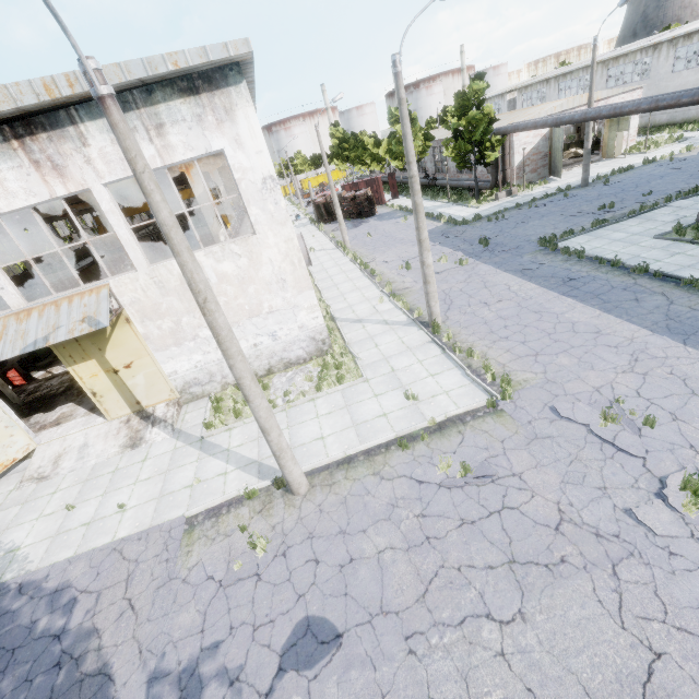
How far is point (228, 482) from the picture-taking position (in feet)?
32.6

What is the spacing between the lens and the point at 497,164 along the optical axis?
94.9 feet

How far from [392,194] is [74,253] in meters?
33.8

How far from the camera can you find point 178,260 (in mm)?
5938

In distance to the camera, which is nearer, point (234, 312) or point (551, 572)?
point (551, 572)

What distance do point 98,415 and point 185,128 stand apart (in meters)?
11.5

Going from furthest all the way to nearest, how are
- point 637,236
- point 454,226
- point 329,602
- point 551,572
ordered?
1. point 454,226
2. point 637,236
3. point 329,602
4. point 551,572

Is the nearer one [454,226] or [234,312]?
[234,312]

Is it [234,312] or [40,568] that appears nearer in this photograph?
[40,568]

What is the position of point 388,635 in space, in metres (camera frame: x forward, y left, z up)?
(5.96, -0.66, -4.87)

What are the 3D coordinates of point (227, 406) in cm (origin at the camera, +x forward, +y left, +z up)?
(1259, 439, -206)

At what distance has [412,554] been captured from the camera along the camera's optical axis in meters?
6.98

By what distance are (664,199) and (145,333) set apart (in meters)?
27.0

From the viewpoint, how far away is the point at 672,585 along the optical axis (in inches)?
219

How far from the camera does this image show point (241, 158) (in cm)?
1091

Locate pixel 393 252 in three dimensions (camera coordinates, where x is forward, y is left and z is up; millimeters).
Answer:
(24625, -3117, 6810)

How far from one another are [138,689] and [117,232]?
11442mm

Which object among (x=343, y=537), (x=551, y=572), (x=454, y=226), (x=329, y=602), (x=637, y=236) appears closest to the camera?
(x=551, y=572)

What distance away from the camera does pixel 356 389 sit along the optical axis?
39.8ft

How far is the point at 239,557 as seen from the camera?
7875mm

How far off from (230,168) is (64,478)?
11875 millimetres

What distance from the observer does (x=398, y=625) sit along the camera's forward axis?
19.8 feet

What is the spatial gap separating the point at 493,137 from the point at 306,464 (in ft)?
96.9
